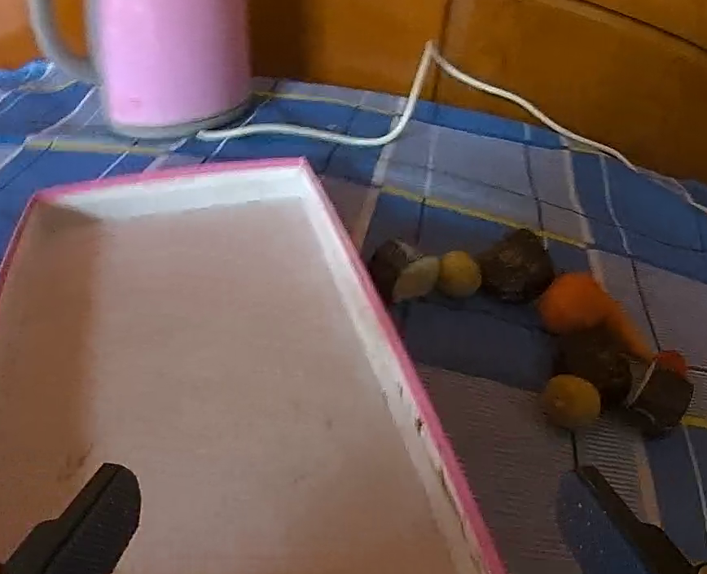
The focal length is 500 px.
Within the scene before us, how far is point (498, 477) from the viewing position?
19.8cm

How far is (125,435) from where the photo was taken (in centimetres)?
18.9

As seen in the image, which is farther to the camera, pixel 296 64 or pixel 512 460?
pixel 296 64

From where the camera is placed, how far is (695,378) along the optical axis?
0.26 meters

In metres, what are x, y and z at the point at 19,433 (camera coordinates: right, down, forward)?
(-0.149, 0.063, 0.180)

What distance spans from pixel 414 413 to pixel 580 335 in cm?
11.6

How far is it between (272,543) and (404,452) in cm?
6.6

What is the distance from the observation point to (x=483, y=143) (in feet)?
1.52

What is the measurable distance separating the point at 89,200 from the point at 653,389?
0.34 meters

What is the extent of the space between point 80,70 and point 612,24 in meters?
0.53

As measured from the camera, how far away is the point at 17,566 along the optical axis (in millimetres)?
59

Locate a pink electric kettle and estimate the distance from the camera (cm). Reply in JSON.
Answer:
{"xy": [173, 5], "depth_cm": 33.7}

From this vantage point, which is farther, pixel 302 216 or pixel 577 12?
pixel 577 12

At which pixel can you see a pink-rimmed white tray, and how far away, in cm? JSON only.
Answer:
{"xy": [221, 388], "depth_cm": 21.4}

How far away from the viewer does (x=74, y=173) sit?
0.36 metres

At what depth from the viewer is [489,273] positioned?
0.29 m

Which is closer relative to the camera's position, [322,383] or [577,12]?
[322,383]

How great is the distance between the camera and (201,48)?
37.2 centimetres

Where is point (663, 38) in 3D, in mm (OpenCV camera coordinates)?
(344, -283, 430)
